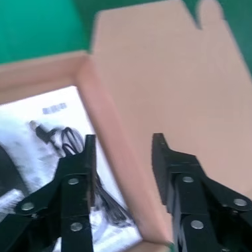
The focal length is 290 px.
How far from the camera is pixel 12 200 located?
0.268m

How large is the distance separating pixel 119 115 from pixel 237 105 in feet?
0.569

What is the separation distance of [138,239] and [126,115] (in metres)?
0.141

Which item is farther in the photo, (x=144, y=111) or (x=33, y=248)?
(x=144, y=111)

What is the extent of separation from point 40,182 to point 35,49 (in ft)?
0.510

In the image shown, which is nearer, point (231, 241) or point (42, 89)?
point (231, 241)

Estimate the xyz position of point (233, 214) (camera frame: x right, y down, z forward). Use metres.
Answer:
(0.038, 0.031, 0.102)

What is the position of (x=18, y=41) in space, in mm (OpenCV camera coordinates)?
(-127, -99, 337)

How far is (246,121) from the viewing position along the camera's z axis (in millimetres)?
385

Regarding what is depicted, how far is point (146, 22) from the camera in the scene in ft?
1.169

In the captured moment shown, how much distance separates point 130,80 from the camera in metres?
0.319

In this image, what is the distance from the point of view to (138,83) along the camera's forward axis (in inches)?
12.69

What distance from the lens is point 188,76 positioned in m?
0.360

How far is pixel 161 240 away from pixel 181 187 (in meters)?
0.208

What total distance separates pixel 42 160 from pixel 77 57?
117 mm

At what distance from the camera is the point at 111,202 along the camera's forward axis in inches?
12.56

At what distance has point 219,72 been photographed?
15.28 inches

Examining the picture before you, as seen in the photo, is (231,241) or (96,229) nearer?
(231,241)

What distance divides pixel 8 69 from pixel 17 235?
0.743 ft

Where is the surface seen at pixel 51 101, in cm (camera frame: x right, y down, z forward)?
(-8.6, -2.8, 32.9)

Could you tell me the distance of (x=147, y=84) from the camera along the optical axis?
327 mm
